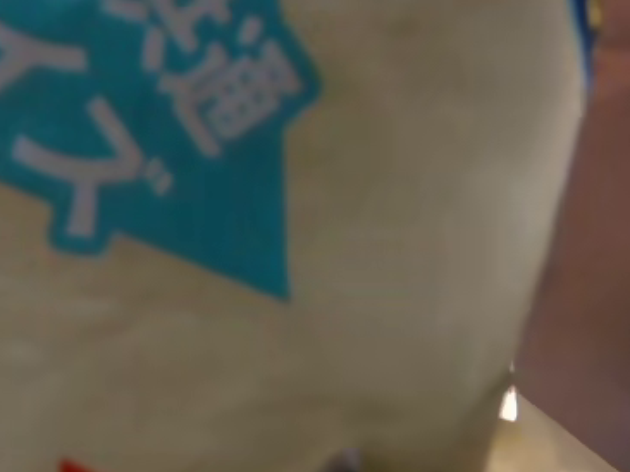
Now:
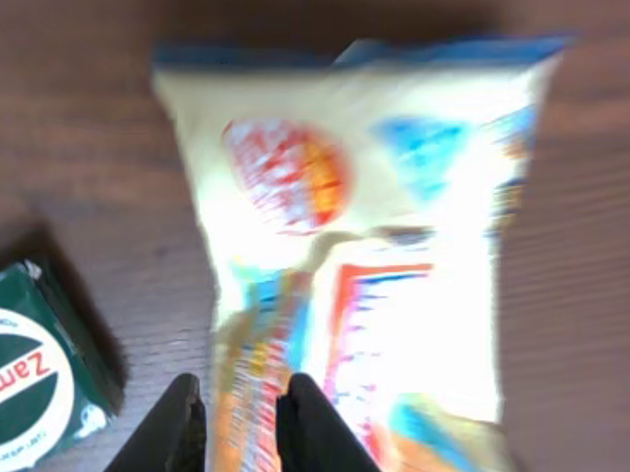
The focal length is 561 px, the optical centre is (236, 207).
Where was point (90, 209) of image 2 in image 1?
out of view
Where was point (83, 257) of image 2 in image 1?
out of view
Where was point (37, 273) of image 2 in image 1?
out of view
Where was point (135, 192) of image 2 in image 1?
out of view
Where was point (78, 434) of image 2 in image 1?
out of view
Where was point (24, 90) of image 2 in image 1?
out of view
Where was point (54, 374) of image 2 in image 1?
out of view
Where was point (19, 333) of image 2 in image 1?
out of view
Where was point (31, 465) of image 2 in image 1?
out of view
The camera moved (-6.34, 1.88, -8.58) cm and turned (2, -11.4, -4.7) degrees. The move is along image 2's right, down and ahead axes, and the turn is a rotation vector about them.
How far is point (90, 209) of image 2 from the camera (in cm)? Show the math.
Same point in image 1: out of view, so can't triangulate
Depth ≈ 20.8 cm
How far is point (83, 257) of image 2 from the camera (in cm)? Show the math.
Same point in image 1: out of view, so can't triangulate
Depth ≈ 20.8 cm
